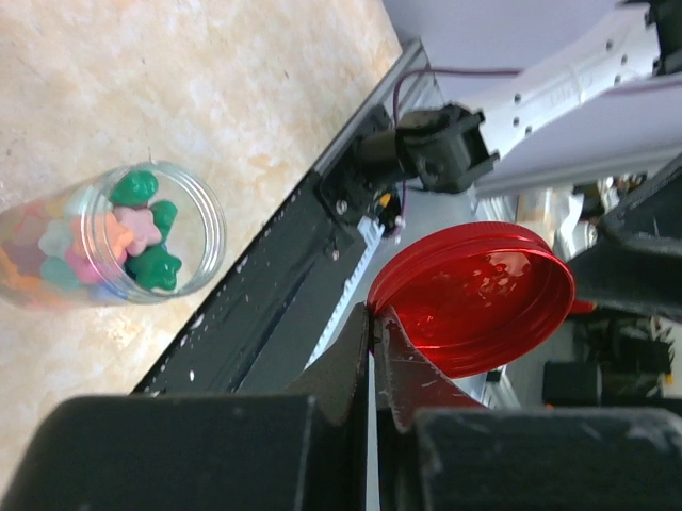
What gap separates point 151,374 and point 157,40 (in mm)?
244

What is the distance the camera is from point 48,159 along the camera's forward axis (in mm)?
286

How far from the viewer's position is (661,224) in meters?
0.155

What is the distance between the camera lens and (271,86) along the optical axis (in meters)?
0.449

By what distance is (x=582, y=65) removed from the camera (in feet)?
1.402

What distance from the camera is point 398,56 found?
679 millimetres

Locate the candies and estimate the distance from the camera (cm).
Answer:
(142,228), 22.2 cm

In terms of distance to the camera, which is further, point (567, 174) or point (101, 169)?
point (567, 174)

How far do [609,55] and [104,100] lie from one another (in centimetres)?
43.8

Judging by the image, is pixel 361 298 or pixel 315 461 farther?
pixel 361 298

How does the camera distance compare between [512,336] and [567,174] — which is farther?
[567,174]

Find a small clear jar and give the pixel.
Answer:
[220,237]

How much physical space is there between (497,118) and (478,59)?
0.342 metres

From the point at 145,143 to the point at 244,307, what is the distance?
5.76 inches

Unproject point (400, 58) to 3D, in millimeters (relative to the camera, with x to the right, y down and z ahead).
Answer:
(90, -296, 682)

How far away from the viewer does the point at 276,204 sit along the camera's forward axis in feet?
1.438

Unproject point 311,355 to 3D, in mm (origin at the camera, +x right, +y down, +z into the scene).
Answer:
(-27, 96, 445)

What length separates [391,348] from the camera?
0.103 m

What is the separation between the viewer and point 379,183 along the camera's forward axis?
52.5cm
